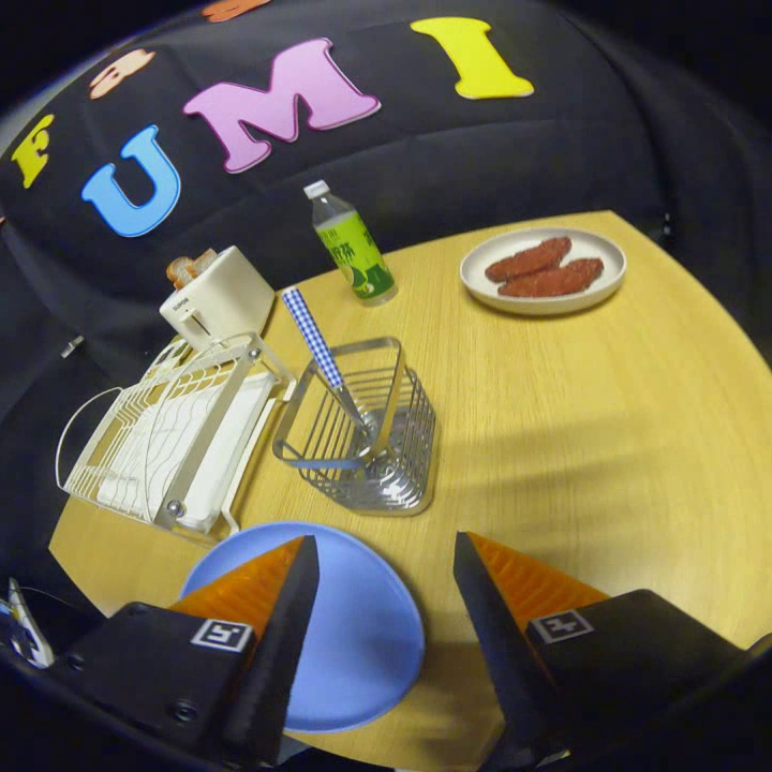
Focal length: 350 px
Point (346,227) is 135 mm above the table.
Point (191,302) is 141 mm above the table.
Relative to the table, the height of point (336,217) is 155 mm.
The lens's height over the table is 221 mm.
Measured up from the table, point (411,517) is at 0 mm.
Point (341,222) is 145 mm above the table.
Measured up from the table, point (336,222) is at 148 mm.
